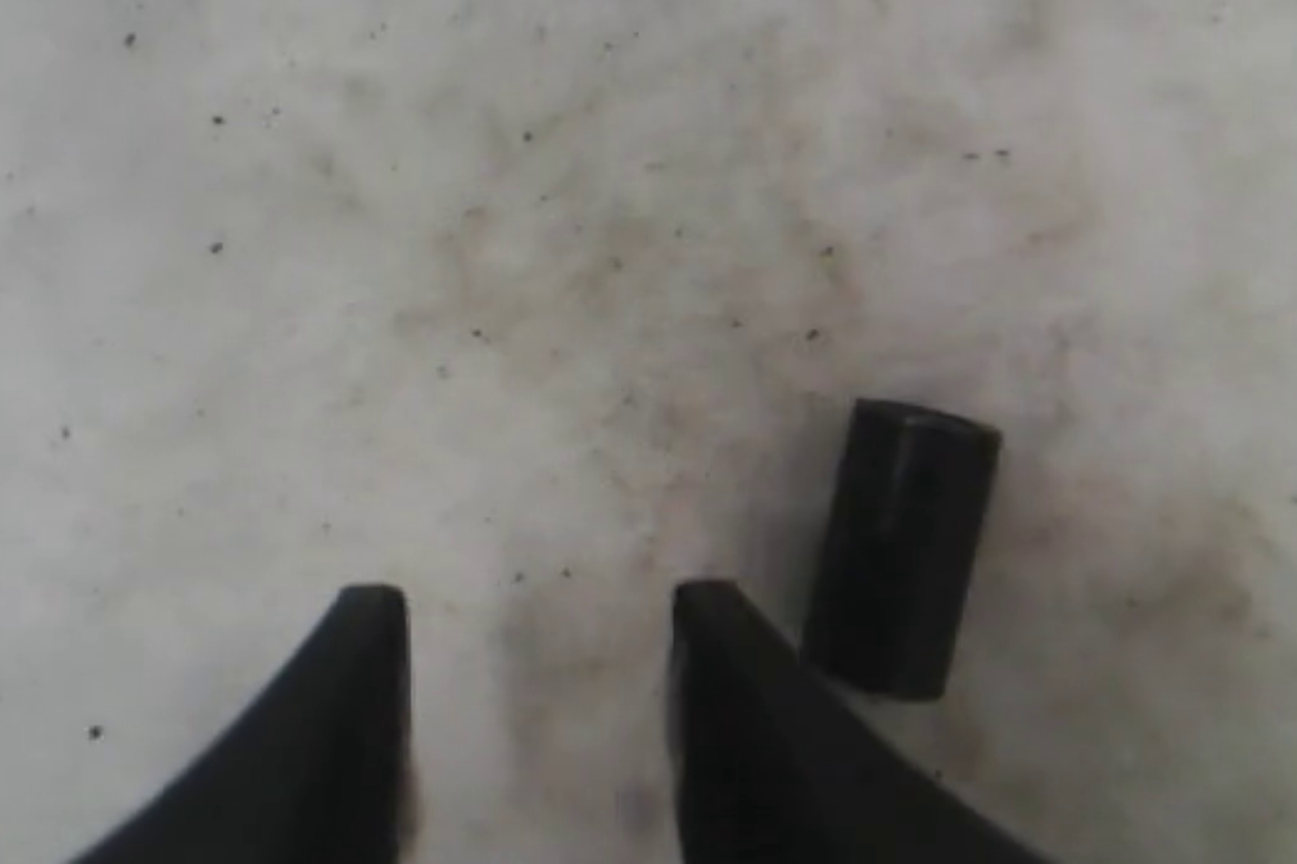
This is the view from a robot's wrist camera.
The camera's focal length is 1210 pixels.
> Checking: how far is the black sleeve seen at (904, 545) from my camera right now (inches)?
Measured from the camera, the black sleeve seen at (904, 545) is 5.7 inches away.
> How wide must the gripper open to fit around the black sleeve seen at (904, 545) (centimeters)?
From the image, the width of the black sleeve seen at (904, 545) is estimated at 1.7 centimeters.
